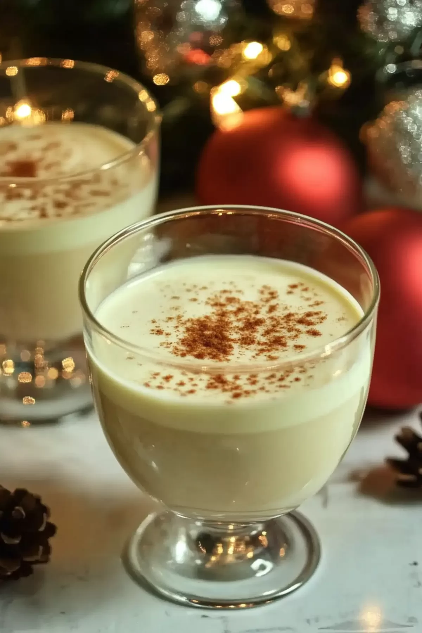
Operator: Sanity check: how long is the glass of eggnog at (228, 389) really? Answer in a sentence.
Robot: It's about 12.3 cm long.
Operator: From this photo, how wide is the glass of eggnog at (228, 389)? Tell me briefly.
Robot: Best guess: 8.3 cm.
Operator: So how long's the glass rim at (228, 366)? Answer in a sentence.
Robot: My estimate is 8.6 cm.
